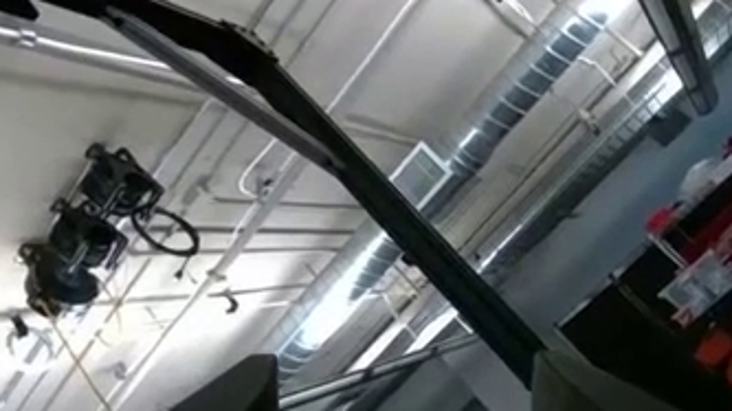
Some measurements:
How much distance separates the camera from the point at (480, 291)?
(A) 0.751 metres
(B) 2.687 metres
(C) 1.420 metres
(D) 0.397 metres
A
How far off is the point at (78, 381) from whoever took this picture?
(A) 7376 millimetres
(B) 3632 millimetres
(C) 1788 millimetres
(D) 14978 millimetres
B
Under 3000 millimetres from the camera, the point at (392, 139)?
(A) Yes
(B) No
B
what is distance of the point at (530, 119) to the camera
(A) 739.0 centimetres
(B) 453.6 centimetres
B
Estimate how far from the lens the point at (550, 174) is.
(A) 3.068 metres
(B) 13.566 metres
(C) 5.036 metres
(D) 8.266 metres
C
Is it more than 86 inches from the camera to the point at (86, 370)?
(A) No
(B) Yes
B
